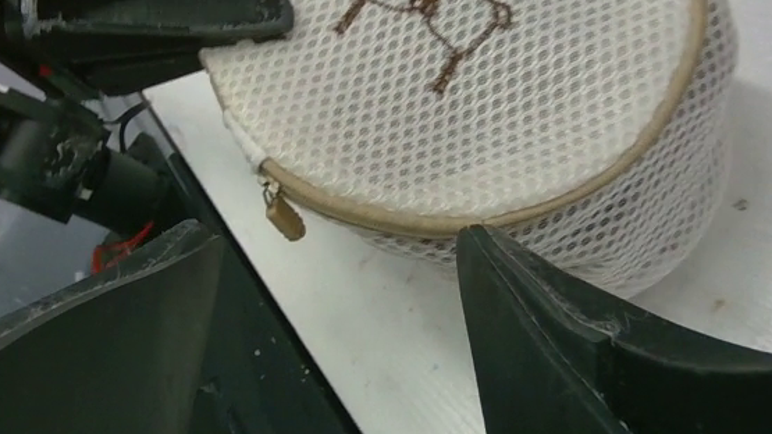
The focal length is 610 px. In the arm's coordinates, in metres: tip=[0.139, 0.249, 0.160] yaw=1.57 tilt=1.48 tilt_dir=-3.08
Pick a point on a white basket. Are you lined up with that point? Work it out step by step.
White basket: at (488, 88)
Going straight down, the gripper lands at: (580, 369)
Gap right in the picture ≈ 0.032 m (measured parallel to the ground, though from here the point appears left of the landing spot)
Gap up in the picture ≈ 0.052 m
Picture right, in the arm's axes = (cos(yaw), sin(yaw)) = (cos(1.57), sin(1.57)) = (0.001, 1.000)
Picture up, in the arm's axes = (-sin(yaw), cos(yaw)) = (-1.000, 0.001)
Move = gap right × picture right + gap up × picture up = 0.032 × (0.001, 1.000) + 0.052 × (-1.000, 0.001) = (-0.052, 0.032) m
Goal = tip + move = (0.139, 0.249) + (-0.052, 0.032) = (0.087, 0.281) m
Length of the move = √((-0.052)² + 0.032²) = 0.061 m
Lined up (within 0.02 m)? 0.061 ≥ 0.02, so no
